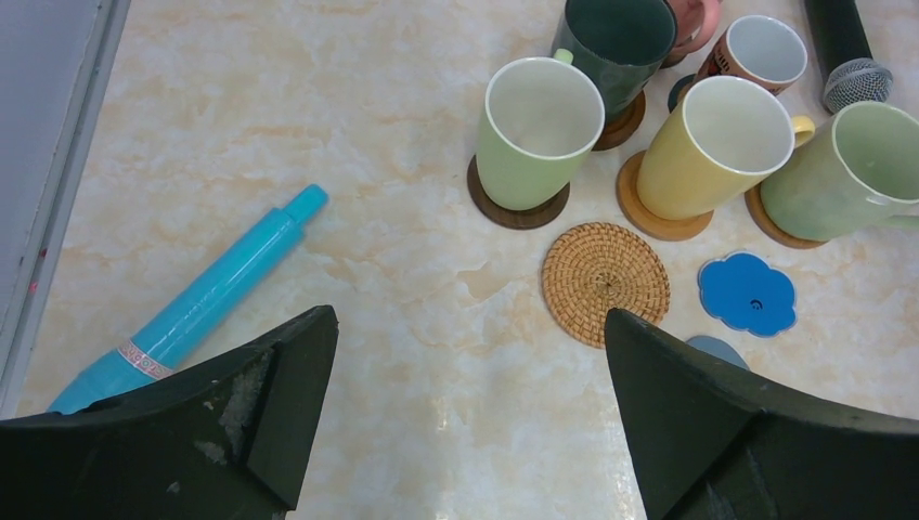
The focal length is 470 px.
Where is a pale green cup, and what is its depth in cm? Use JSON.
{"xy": [541, 124], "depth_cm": 37.5}
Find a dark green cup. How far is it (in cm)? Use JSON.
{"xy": [617, 33], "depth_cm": 39.9}
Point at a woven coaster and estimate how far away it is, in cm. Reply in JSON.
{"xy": [604, 273], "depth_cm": 38.7}
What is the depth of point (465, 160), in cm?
41.3
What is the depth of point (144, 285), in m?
0.35
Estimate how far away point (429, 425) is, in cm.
34.1
